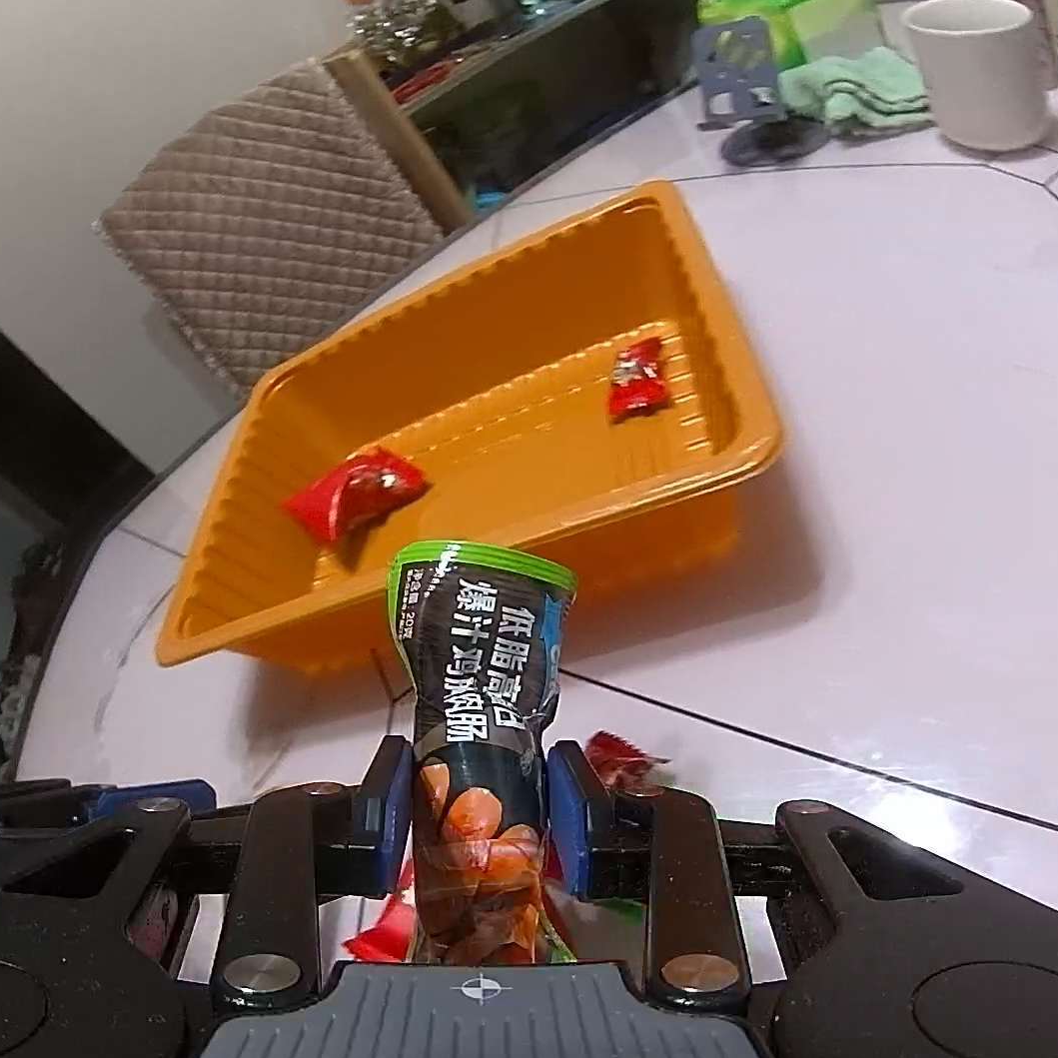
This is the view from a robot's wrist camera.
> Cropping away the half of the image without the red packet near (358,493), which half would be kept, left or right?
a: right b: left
b
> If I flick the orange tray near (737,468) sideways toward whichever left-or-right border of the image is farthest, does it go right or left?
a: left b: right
a
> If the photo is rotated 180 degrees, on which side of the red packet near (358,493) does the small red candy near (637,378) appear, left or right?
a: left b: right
a
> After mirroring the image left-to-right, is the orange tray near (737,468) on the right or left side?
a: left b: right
a
